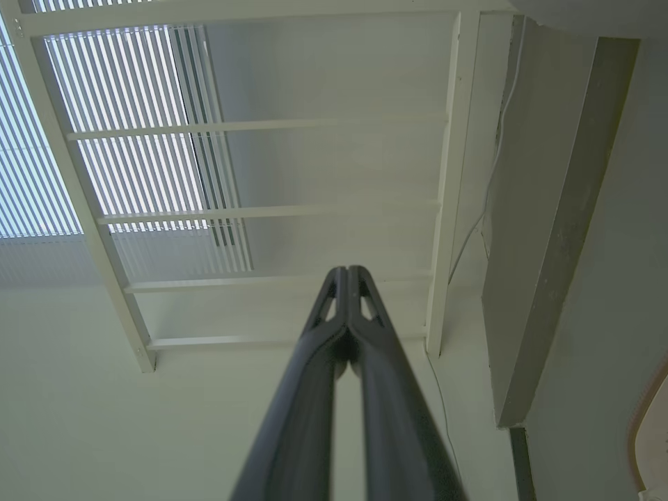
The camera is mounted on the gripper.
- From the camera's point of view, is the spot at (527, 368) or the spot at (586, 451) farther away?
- The spot at (527, 368) lies farther out.
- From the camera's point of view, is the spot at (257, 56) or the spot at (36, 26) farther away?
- The spot at (257, 56) lies farther out.
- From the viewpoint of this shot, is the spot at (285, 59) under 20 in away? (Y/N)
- N.
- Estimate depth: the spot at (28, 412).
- It's roughly 37.0 in from the lens.
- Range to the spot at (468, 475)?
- About 34.4 in from the camera.
